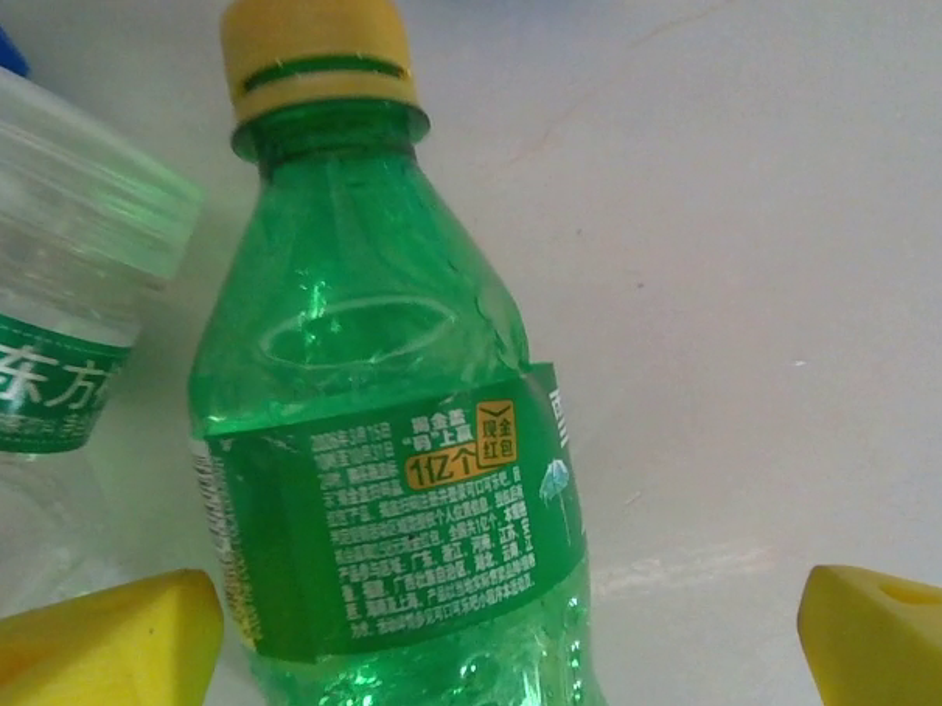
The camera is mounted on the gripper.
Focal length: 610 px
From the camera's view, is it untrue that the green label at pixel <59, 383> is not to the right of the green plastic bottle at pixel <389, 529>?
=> no
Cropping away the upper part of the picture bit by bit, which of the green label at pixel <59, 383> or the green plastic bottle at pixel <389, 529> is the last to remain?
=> the green plastic bottle
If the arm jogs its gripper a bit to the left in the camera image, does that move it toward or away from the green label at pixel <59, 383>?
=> toward
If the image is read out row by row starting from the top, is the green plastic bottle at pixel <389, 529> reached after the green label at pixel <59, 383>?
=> yes
